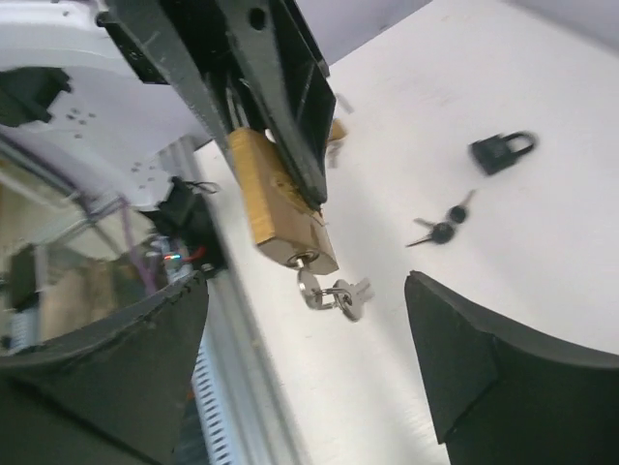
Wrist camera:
Tell me how far the end effector's fingertips are from the brass padlock at (288,230). Use centimetres. A rough figure will do. -> 2
how much to nudge the hand left or right for the key at (351,300)
Use centimetres. A rough figure will do. Use signs: + is right. -> 2
Depth of the key at (351,300) from the viewer? Use centimetres. A rough figure will do. -> 17
